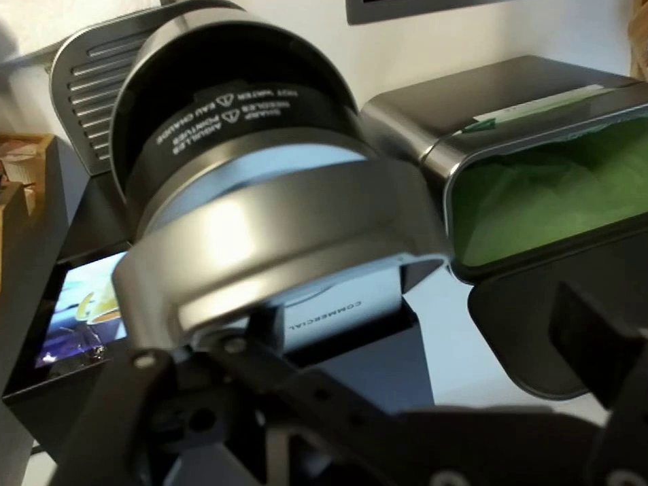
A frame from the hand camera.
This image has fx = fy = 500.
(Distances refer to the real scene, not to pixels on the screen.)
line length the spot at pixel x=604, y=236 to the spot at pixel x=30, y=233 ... 46.4 centimetres
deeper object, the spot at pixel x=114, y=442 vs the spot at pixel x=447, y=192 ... the spot at pixel x=447, y=192
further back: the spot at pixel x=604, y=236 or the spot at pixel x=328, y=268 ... the spot at pixel x=604, y=236
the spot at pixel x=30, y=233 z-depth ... 37.1 centimetres
